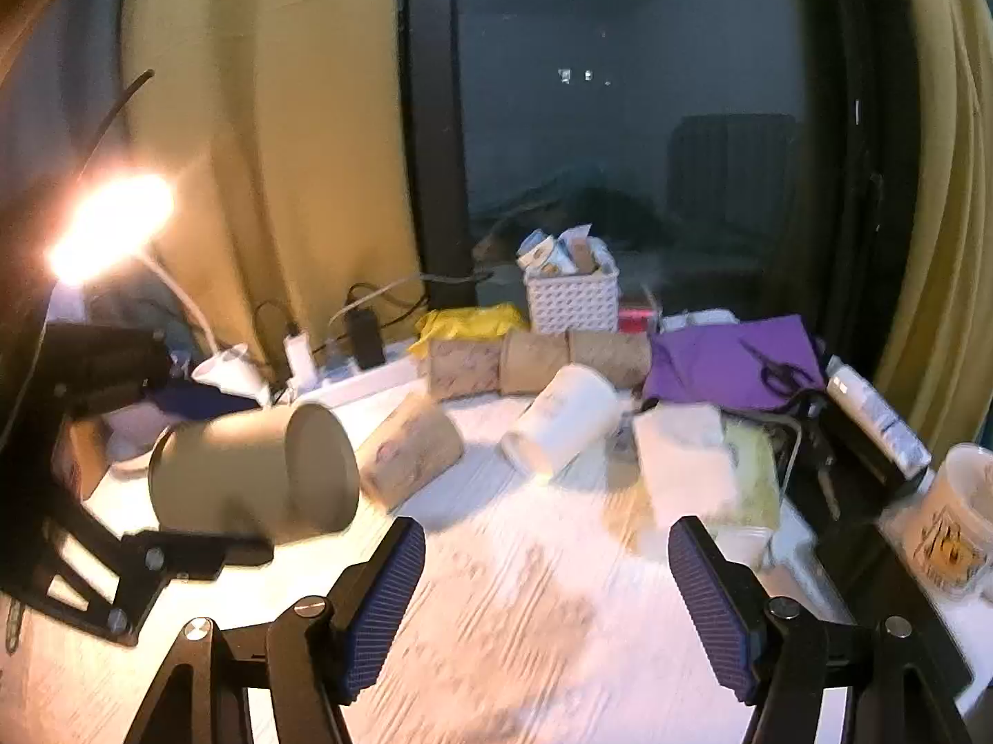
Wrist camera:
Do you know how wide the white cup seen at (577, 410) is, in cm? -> 5.5 cm.
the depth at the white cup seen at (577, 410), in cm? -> 33.1 cm.
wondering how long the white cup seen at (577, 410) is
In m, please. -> 0.101 m.
